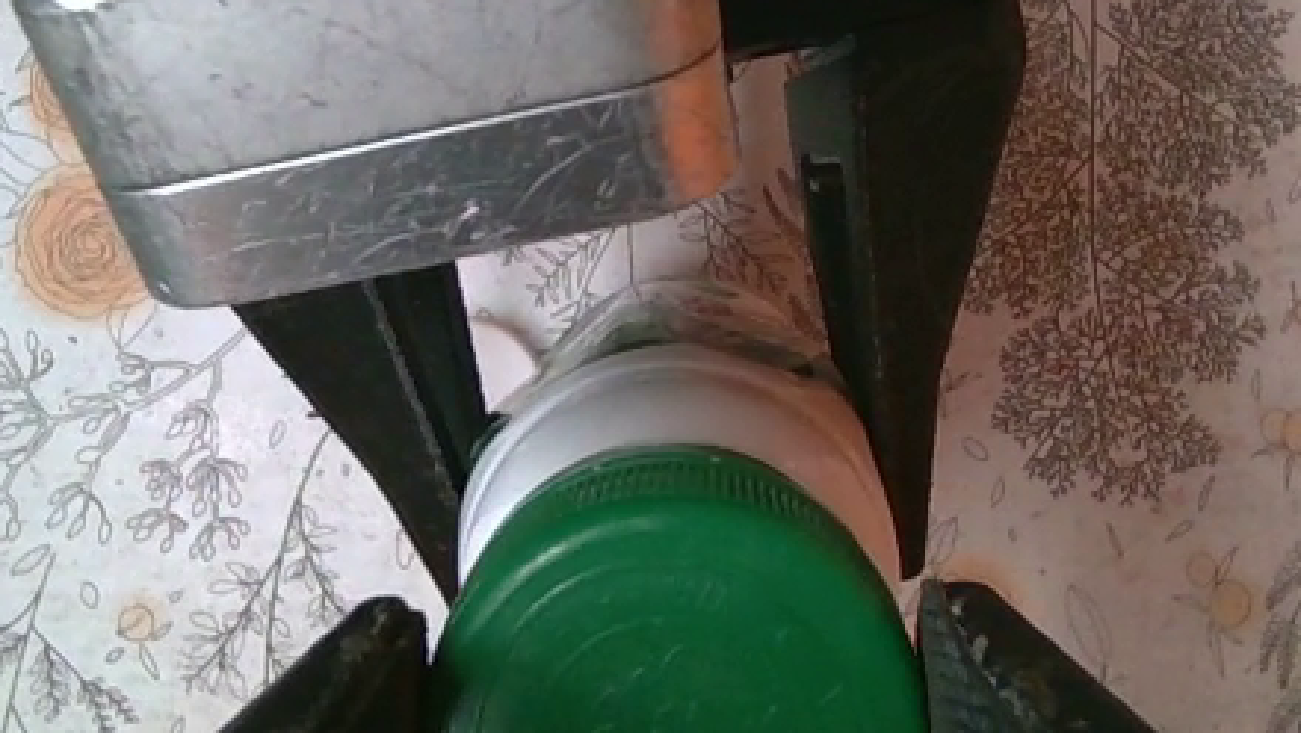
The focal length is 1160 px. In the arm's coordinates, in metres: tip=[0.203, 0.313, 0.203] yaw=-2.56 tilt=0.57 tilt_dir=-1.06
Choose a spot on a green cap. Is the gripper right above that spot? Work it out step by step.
Green cap: pixel (681, 719)
Spot straight below the gripper: (673, 641)
Error right in the picture ≈ 0.000 m
Error up in the picture ≈ -0.004 m
Picture right, in the arm's axes = (cos(yaw), sin(yaw)) = (cos(-2.56), sin(-2.56)) = (-0.836, -0.549)
Picture up, in the arm's axes = (-sin(yaw), cos(yaw)) = (0.549, -0.836)
Move = error right × picture right + error up × picture up = 0.000 × (-0.836, -0.549) + (-0.004) × (0.549, -0.836) = (-0.002, 0.003) m
Target = tip + move = (0.203, 0.313) + (-0.002, 0.003) = (0.201, 0.316) m
Distance to move = √((-0.002)² + 0.003²) = 0.004 m
Lined up (within 0.02 m)? 0.004 < 0.02, so yes
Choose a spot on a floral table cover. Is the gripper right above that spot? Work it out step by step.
Floral table cover: pixel (1266, 444)
Spot straight below the gripper: (673, 641)
Error right in the picture ≈ 0.163 m
Error up in the picture ≈ 0.000 m
Picture right, in the arm's axes = (cos(yaw), sin(yaw)) = (cos(-2.56), sin(-2.56)) = (-0.836, -0.549)
Picture up, in the arm's axes = (-sin(yaw), cos(yaw)) = (0.549, -0.836)
Move = error right × picture right + error up × picture up = 0.163 × (-0.836, -0.549) + 0.000 × (0.549, -0.836) = (-0.136, -0.089) m
Target = tip + move = (0.203, 0.313) + (-0.136, -0.089) = (0.067, 0.224) m
Distance to move = √((-0.136)² + (-0.089)²) = 0.163 m
Lined up (within 0.02 m)? 0.163 ≥ 0.02, so no
